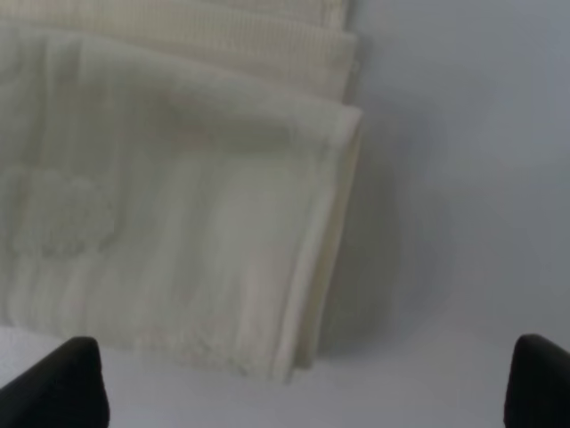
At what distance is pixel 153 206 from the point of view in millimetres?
187

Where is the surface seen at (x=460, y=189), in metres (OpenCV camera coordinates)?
(0.059, -0.009, 0.180)

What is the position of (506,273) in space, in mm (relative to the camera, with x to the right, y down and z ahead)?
(75, 19, 182)

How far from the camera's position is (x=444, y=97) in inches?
6.95

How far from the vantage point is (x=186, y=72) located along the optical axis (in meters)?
0.175

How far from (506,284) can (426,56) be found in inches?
3.16

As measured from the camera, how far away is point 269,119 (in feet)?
0.571

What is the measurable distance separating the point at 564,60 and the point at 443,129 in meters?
0.042

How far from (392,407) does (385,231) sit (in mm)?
63

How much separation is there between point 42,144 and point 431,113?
0.430 ft

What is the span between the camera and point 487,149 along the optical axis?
177mm

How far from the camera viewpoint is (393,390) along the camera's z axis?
19.2 centimetres

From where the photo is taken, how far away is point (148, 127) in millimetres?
181

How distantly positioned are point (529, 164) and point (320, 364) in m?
0.098

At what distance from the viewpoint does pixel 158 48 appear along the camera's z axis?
0.603 ft

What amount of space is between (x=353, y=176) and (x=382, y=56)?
4.0 centimetres

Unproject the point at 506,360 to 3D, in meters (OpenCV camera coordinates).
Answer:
(0.076, 0.049, 0.185)

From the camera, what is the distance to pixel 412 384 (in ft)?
0.626
